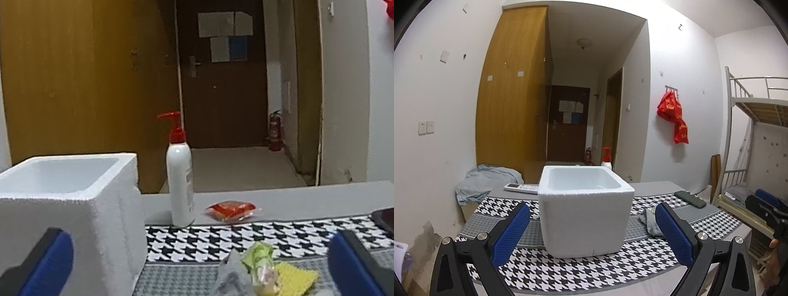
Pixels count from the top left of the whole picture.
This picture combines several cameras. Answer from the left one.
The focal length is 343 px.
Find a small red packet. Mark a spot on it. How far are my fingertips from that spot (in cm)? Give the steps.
Where the fingertips would meet: at (202, 231), depth ≈ 12.9 cm
Small red packet: at (232, 210), depth ≈ 60.0 cm
Ahead = object depth - fingertip depth = 60.0 - 12.9 = 47.1 cm
Right of the fingertips ≈ 5.9 cm
Down from the fingertips ≈ 9.3 cm
Distance = sqrt(ahead^2 + right^2 + down^2) = sqrt(47.1^2 + 5.9^2 + 9.3^2) = 48.4 cm
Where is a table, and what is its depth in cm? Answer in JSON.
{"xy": [339, 199], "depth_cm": 65.4}
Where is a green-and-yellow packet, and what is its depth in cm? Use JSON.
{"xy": [263, 268], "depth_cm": 37.3}
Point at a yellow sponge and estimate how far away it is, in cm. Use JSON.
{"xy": [294, 285], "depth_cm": 37.9}
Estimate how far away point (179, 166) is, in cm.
57.3
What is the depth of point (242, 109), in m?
4.153
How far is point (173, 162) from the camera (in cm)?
57.2
